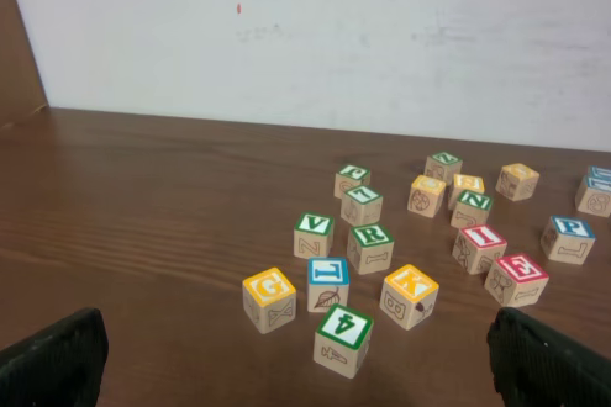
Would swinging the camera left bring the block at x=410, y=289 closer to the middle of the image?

no

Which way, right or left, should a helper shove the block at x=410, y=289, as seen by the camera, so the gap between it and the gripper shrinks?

left

